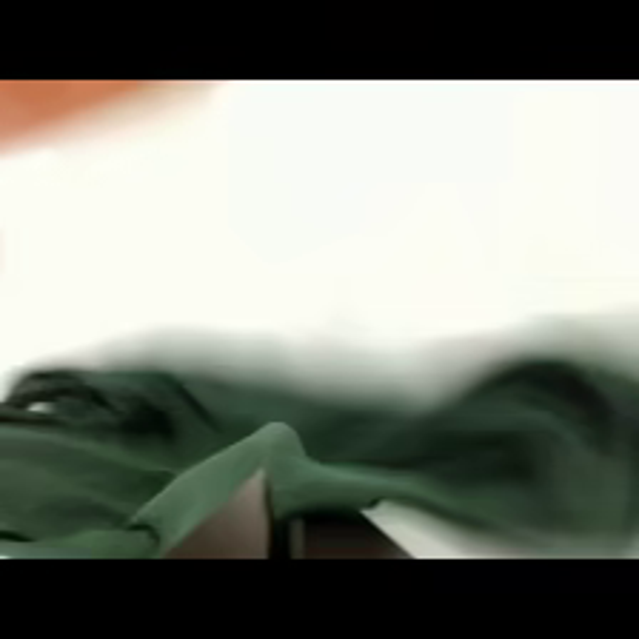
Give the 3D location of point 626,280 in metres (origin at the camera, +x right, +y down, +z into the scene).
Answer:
(0.190, -0.041, 0.358)

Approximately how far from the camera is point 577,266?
1.227 ft

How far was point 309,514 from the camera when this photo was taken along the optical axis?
0.156m

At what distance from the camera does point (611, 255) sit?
364 millimetres

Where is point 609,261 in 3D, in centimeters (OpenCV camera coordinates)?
(18.4, -5.2, 36.4)

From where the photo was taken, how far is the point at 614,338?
35.8 centimetres

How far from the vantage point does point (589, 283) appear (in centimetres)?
36.9

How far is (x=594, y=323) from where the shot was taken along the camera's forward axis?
1.196 feet

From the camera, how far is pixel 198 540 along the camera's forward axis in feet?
0.455

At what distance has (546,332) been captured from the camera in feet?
1.240

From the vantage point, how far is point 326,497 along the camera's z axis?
164 millimetres
